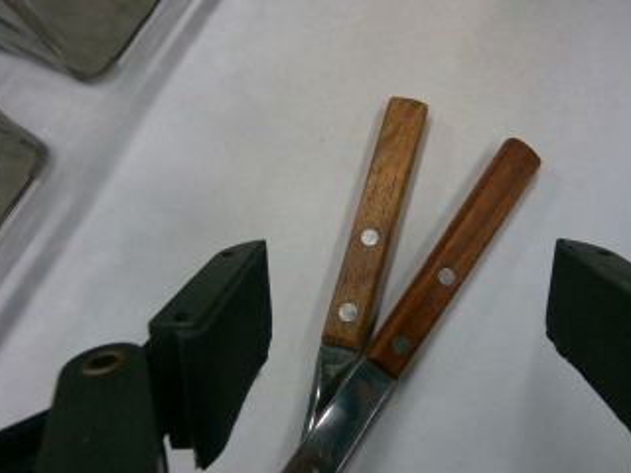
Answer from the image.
how wide would u say the lighter handle at x=375, y=223 is
[A] 0.6 inches
[B] 1.0 inches
[C] 1.6 inches
A
Tell me how far into the scene the lighter handle at x=375, y=223 sits, measured from the camera.
[A] 10.3 inches
[B] 5.9 inches
B
depth from camera for the darker handle at x=454, y=261
[A] 5.7 inches
[B] 2.6 inches
A
